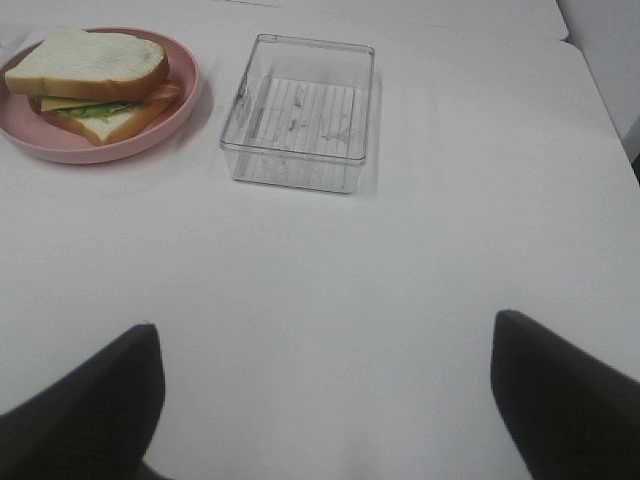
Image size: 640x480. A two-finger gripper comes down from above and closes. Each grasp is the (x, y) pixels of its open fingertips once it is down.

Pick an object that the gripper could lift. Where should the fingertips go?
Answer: [[222, 115], [257, 119]]

